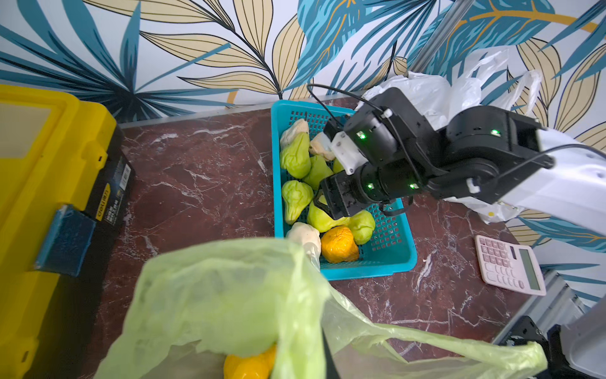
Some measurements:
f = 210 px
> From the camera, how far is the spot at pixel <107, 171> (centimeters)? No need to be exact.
Approximately 32 cm.
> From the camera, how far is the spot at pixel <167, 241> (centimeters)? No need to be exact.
Approximately 39 cm.
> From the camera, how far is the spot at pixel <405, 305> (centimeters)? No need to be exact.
Approximately 46 cm.
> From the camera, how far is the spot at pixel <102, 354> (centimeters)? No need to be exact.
Approximately 30 cm.
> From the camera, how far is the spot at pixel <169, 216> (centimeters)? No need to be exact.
Approximately 41 cm.
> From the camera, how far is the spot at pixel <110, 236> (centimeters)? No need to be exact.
Approximately 35 cm.
